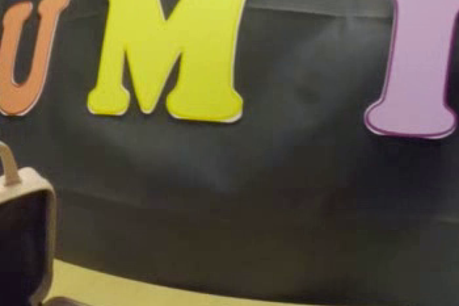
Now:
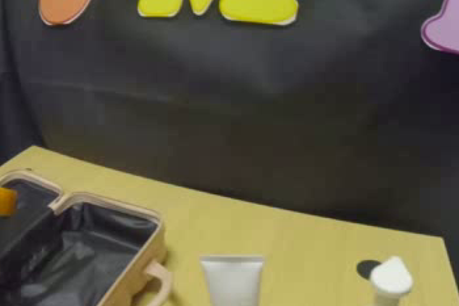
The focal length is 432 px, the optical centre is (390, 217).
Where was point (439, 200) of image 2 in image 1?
[400, 273]
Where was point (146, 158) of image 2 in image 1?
[111, 256]
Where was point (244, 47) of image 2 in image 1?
[194, 145]
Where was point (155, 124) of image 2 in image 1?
[116, 222]
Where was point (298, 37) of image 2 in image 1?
[245, 133]
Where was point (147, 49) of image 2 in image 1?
[101, 147]
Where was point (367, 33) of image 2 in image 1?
[311, 125]
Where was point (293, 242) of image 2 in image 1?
out of view
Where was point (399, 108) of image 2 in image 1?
[351, 191]
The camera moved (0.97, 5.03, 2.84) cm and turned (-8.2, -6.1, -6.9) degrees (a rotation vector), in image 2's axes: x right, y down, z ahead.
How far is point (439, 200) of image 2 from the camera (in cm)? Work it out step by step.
In image 1: (400, 273)
Lens distortion: too large to triangulate
Depth: about 83.7 cm
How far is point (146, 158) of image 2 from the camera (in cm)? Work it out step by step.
In image 1: (111, 256)
Lens distortion: too large to triangulate
Depth: about 74.8 cm
